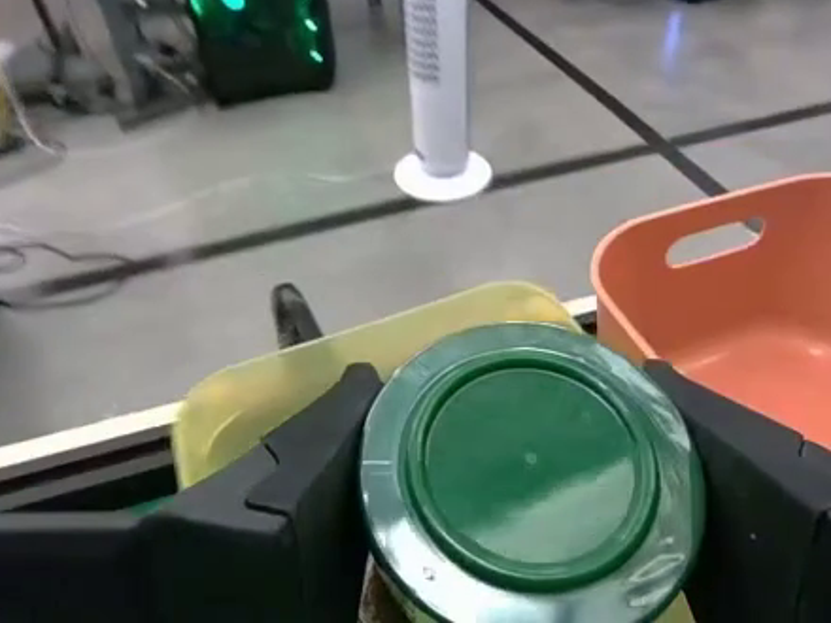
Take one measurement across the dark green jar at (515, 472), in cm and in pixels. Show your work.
True span ≈ 4.2 cm
Edges: (361, 472), (699, 472)
Span in pixels = 699 - 361 = 338 px
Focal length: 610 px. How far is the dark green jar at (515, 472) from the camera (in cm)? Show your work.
Distance = focal length × true span / span in pixels = 610 × 4.2 / 338 = 7.6 cm
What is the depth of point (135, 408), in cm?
131.0
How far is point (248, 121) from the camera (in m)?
2.26
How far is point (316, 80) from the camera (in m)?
2.43
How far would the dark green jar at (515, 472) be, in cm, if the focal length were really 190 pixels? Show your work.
Distance = focal length × true span / span in pixels = 190 × 4.2 / 338 = 2.4 cm
